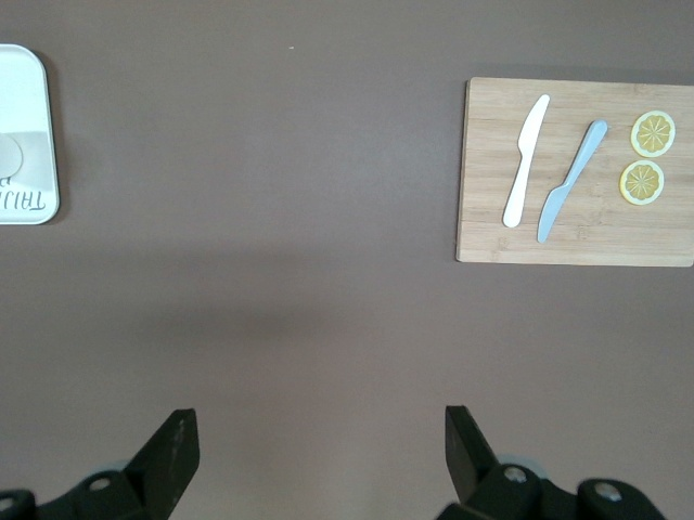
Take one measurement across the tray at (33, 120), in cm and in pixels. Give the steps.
Physical size ≈ 21.7 cm
Edge pixels: (29, 50), (29, 224)
Size in pixels = 224 − 50 = 174 px
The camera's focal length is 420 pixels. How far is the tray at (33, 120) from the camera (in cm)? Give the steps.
Distance = focal length × physical size / size in pixels = 420 × 21.7 / 174 = 52.4 cm
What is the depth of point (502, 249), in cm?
56.4
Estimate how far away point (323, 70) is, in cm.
53.5
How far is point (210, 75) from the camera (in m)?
0.532
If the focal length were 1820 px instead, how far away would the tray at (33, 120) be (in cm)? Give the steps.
Distance = focal length × physical size / size in pixels = 1820 × 21.7 / 174 = 227.0 cm
